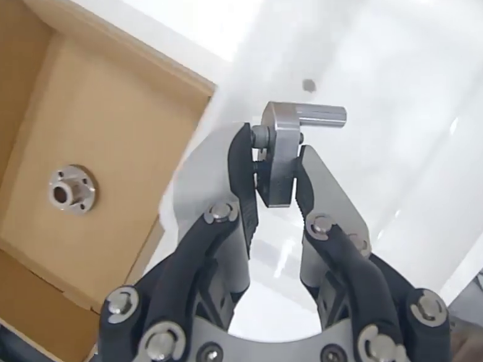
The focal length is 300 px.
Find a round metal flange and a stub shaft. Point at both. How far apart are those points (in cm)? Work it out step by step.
Round metal flange: at (73, 189), depth ~ 31.1 cm
Stub shaft: at (294, 128), depth ~ 12.6 cm
Difference in the image plane ~ 21.8 cm
Depth difference = 31.1 - 12.6 = 18.5 cm
Total distance = sqrt(difference in the image plane**2 + depth difference**2) = sqrt(21.8**2 + 18.5**2) = 28.6 cm
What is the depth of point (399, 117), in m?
0.26
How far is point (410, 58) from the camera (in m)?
0.25
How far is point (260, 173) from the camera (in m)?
0.14
